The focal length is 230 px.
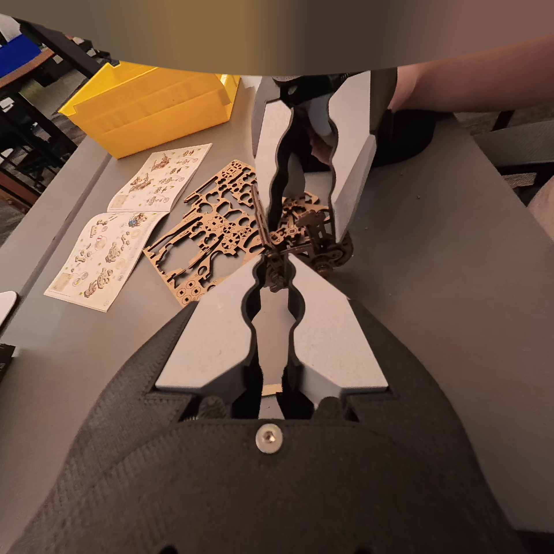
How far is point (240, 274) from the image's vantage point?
11.2 cm

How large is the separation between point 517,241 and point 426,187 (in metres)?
0.083

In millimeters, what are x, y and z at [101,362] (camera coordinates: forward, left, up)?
(230, 174, -85)

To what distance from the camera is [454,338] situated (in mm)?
153

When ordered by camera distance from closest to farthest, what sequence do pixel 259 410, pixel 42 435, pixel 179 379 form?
pixel 179 379 → pixel 259 410 → pixel 42 435

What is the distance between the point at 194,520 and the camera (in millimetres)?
40

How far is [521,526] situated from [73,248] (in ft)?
1.652

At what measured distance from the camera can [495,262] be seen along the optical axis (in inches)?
6.63

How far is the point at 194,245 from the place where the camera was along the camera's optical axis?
0.276 metres

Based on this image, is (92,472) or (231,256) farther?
(231,256)

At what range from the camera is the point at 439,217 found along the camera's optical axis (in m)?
0.199

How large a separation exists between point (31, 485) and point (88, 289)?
190mm

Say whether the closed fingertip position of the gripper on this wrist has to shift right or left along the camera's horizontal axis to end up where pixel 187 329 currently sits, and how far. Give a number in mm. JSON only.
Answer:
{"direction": "left", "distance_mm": 31}

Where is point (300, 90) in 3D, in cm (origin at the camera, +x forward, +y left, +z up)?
(16.5, -1.6, 13.2)

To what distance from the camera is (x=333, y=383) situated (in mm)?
65

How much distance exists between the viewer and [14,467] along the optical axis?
0.201 m

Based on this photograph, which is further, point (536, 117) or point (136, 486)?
point (536, 117)

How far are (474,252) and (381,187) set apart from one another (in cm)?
10.3

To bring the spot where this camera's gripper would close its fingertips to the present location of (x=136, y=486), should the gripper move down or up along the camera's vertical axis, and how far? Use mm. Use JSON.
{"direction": "down", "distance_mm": 54}

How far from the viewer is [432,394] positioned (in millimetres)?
62

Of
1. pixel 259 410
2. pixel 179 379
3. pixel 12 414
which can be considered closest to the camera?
pixel 179 379

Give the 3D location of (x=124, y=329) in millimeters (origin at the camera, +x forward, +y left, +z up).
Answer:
(243, 160, -55)

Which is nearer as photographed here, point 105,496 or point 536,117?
point 105,496

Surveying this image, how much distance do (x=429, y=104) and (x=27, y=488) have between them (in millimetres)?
497

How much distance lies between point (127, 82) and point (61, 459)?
48.2 centimetres

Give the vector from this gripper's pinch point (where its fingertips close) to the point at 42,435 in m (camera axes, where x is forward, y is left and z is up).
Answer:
(0.057, 0.211, -0.157)

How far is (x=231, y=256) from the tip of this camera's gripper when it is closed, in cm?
10.9
